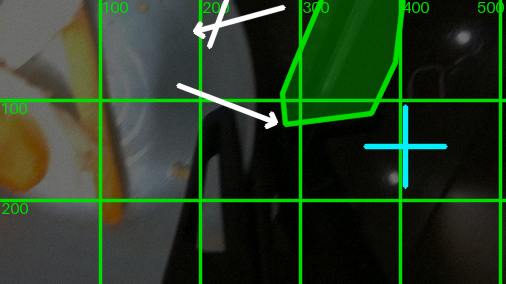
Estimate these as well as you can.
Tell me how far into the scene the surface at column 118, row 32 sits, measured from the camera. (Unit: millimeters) 145mm
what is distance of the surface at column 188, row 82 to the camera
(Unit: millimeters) 149mm
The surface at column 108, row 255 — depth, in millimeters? 145mm
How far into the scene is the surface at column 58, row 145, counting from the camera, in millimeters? 143mm
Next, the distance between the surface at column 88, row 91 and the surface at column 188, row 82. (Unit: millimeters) 35mm
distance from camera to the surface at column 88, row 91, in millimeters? 144mm
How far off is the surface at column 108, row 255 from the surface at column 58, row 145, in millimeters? 42mm
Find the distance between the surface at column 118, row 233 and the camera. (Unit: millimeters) 152mm
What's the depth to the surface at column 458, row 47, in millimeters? 157mm
